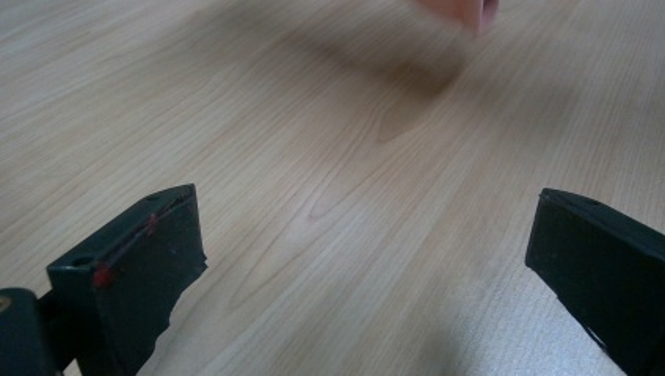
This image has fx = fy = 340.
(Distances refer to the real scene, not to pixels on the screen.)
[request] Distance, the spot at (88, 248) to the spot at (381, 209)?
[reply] Around 116 millimetres.
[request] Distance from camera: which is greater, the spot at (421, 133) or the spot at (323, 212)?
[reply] The spot at (421, 133) is farther.
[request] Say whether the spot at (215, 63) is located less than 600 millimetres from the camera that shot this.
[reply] Yes.
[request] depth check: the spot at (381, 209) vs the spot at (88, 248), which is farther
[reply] The spot at (381, 209) is deeper.
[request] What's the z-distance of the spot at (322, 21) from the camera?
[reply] I'd say 275 millimetres.
